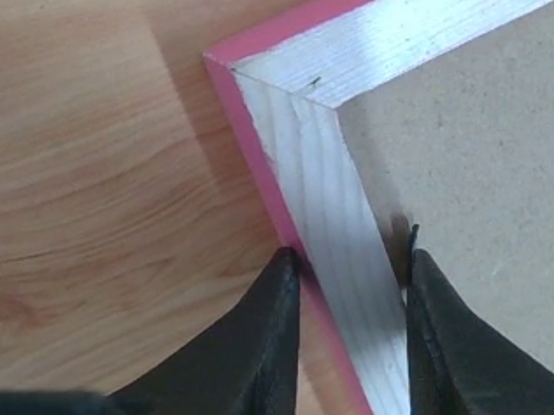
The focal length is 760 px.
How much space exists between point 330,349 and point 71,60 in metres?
0.077

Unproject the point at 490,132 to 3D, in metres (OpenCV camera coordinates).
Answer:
(0.043, -0.015, 0.150)

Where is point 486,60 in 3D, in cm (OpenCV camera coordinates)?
(4.1, -2.9, 14.4)

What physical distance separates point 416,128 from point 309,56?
0.031 metres

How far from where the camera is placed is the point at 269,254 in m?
0.153

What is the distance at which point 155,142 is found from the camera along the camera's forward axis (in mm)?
137

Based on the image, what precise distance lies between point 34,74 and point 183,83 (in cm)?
2.4

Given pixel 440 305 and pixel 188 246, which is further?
pixel 188 246

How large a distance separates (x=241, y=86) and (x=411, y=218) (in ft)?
0.154

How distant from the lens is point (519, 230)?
0.160 m

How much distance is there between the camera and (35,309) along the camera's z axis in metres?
0.141

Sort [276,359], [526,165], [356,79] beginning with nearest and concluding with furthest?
[276,359]
[356,79]
[526,165]

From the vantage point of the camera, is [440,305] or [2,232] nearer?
[440,305]

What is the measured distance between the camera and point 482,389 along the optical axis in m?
0.077

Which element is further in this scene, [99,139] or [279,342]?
[99,139]

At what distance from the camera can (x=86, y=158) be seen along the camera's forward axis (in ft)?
0.441

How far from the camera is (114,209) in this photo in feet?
0.457

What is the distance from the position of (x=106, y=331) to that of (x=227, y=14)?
6.3 cm

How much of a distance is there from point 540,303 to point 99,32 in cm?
11.1

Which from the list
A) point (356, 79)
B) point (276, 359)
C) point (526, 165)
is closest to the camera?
point (276, 359)

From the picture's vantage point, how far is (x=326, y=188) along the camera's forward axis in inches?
5.45

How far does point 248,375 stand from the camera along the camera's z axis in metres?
0.084

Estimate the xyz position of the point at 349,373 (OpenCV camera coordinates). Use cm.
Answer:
(1.5, 3.4, 15.7)
